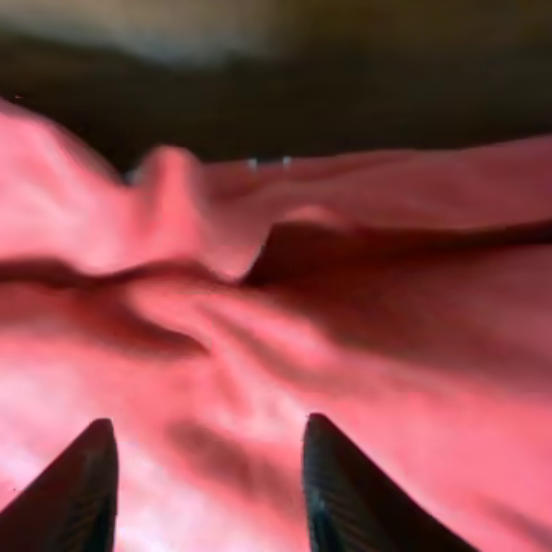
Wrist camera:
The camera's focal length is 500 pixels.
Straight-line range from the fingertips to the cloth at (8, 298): 0.078 m.
